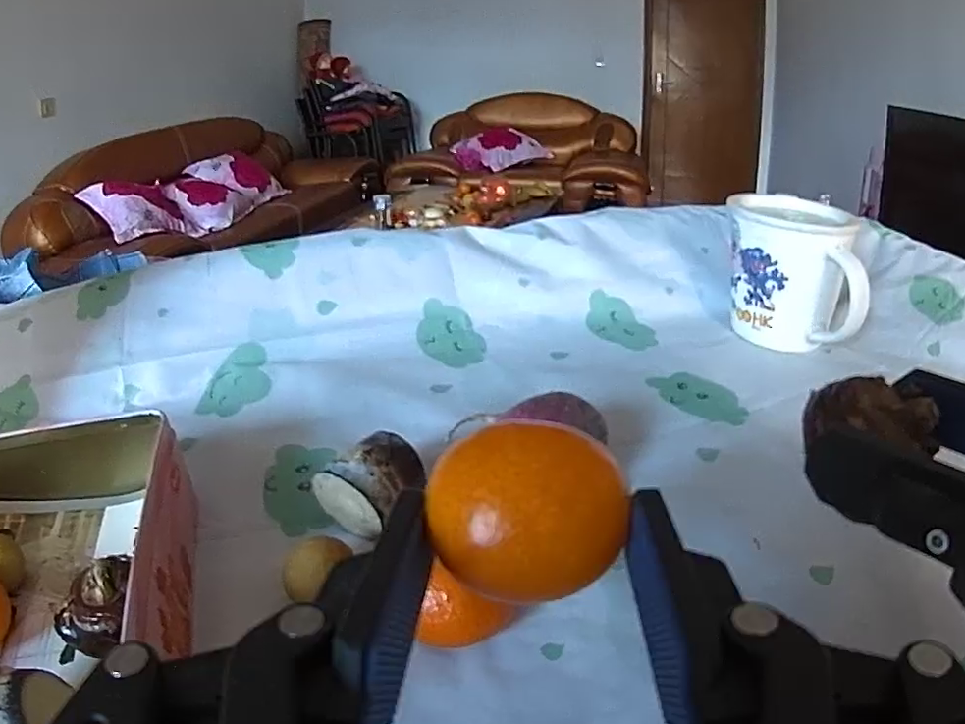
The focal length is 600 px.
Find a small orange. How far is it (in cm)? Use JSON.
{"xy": [526, 501], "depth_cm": 10.2}
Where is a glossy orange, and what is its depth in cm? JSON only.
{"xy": [455, 617], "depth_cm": 17.3}
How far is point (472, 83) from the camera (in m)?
4.048
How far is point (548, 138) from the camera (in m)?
3.662
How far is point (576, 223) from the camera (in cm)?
48.1
